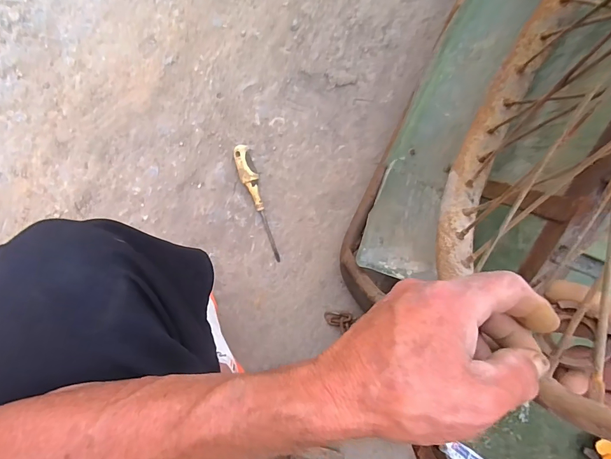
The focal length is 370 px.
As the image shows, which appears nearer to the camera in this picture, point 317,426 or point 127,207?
point 317,426

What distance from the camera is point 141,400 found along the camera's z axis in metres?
0.193

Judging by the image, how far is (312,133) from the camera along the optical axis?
0.688 m

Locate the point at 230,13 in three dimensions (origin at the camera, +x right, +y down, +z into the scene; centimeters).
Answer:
(-13.8, -39.1, 66.8)

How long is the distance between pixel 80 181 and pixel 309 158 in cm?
41.3

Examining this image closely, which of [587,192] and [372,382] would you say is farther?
[587,192]

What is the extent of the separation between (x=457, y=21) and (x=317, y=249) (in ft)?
1.335

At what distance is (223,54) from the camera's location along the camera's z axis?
0.671m

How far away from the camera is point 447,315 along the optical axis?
0.200 m

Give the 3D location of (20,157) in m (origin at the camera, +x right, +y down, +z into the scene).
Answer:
(-0.509, -0.128, 0.609)

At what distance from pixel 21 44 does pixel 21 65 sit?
0.036 metres

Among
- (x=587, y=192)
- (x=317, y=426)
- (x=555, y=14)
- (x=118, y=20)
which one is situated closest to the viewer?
(x=317, y=426)

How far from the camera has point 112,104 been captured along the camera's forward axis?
2.068ft

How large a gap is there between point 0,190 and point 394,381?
73.6 centimetres

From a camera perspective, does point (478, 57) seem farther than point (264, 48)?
No

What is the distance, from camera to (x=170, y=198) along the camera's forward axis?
65.0 centimetres

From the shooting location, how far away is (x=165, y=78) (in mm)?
646

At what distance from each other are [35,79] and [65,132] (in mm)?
108

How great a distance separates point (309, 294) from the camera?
2.250 feet

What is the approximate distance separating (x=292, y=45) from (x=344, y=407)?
65.3cm

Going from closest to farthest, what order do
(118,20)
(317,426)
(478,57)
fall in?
(317,426), (478,57), (118,20)

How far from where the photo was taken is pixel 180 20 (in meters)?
0.654

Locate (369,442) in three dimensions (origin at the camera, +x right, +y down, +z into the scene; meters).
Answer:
(0.120, 0.412, 0.719)
